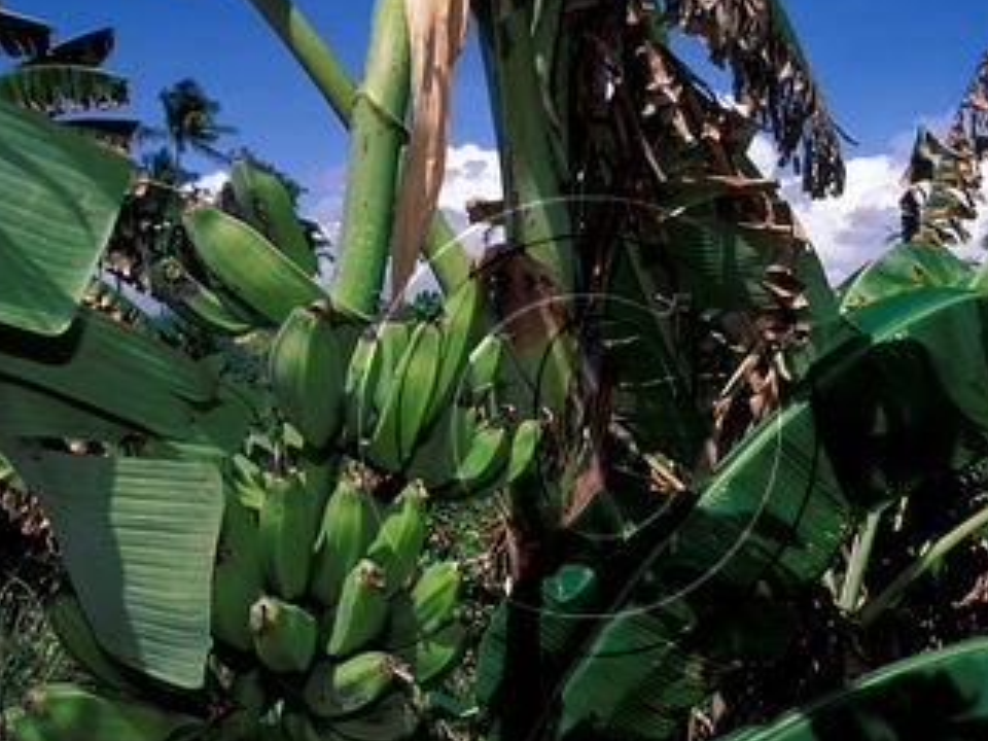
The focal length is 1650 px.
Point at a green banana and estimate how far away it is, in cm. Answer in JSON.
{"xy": [236, 575], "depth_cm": 159.9}
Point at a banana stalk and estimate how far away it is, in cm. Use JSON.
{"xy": [375, 152], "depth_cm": 157.2}
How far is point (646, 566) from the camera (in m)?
2.119
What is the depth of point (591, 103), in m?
2.098
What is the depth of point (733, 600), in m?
2.094
